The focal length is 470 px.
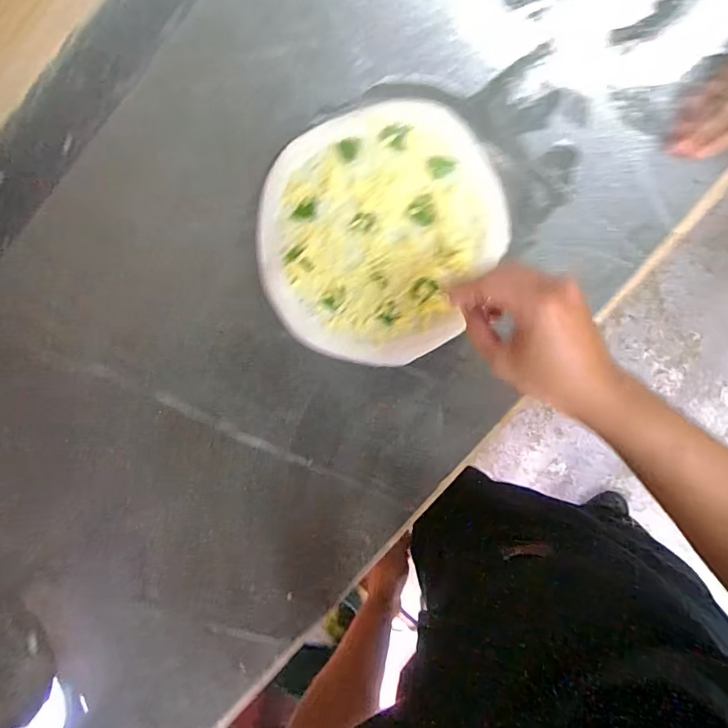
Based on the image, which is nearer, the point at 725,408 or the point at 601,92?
the point at 601,92

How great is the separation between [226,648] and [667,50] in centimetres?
88.6

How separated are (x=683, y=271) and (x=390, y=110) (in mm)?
1224

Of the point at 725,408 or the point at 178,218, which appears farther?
the point at 725,408

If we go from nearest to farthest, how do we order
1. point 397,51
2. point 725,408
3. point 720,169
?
point 720,169 → point 397,51 → point 725,408

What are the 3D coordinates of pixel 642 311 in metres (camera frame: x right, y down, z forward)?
(0.838, -0.159, 1.401)

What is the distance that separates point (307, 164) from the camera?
0.549 meters

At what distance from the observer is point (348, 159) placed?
0.545m

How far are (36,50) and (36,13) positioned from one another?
0.037 meters

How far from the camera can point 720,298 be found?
53.71 inches

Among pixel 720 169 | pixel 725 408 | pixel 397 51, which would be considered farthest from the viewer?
pixel 725 408

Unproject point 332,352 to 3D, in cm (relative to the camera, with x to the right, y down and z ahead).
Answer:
(-3.7, -1.3, 54.9)

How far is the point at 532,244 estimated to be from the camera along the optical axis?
0.527 m

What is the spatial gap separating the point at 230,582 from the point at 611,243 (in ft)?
2.028

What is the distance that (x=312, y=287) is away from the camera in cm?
55.1

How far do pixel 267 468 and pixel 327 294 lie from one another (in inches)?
9.08

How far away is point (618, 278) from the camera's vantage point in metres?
0.526

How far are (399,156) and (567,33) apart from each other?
226 mm

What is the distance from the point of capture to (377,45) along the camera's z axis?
1.789 ft

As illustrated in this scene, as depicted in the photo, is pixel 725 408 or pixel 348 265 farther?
pixel 725 408

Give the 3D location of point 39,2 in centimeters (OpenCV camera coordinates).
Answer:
(-36.7, -40.9, 52.7)

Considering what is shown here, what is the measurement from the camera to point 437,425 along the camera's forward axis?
1.808ft

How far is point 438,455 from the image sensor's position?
55.0 centimetres
